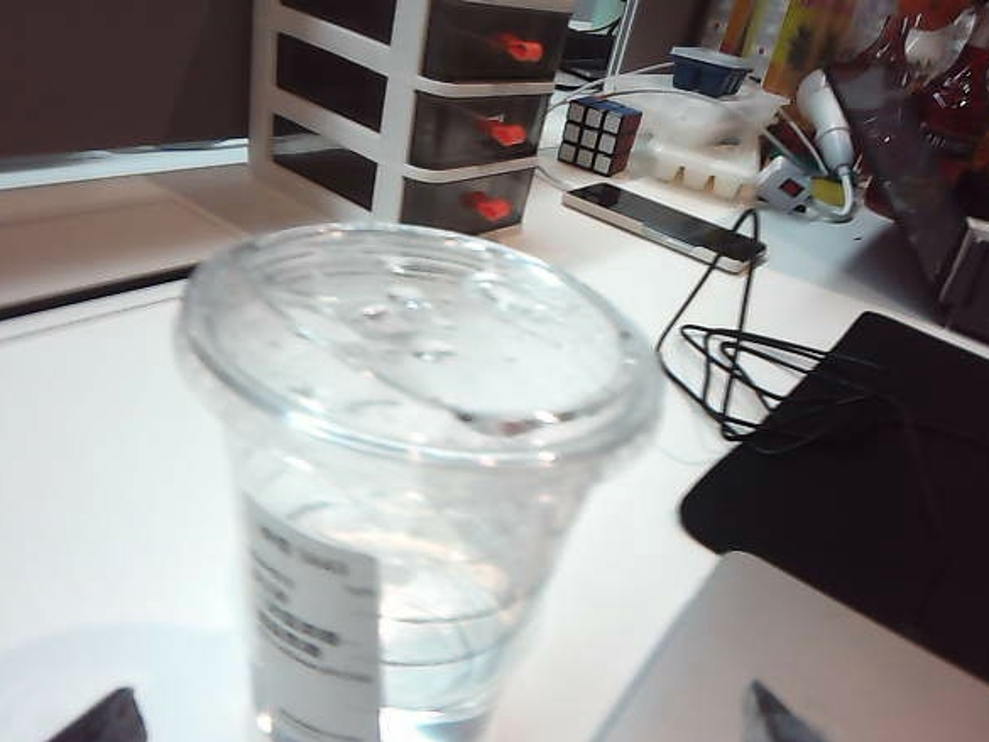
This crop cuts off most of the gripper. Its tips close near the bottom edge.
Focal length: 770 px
Looking through the wrist camera, the vertical separation between the gripper's forward line and the coffee cup is 0.3 cm up.
From where the picture was taken, the coffee cup is about 12.6 cm away.
Lining my fingers up with the coffee cup takes a sideways move of 0.9 cm left.
